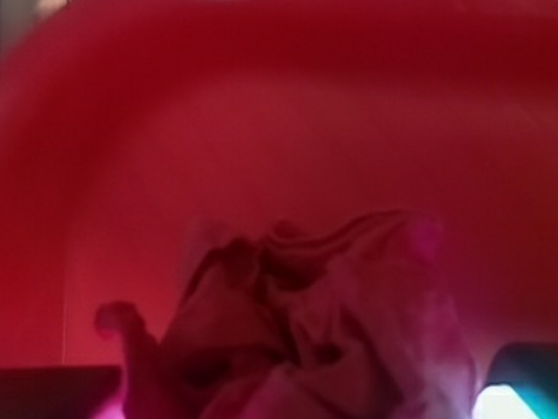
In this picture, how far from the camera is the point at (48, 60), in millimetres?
119 mm
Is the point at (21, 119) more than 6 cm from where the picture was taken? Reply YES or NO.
YES
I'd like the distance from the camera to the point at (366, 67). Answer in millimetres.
107 mm
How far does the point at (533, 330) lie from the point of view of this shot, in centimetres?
10.5 cm
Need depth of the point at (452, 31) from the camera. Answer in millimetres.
99 mm
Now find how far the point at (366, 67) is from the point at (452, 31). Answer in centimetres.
1.7 cm
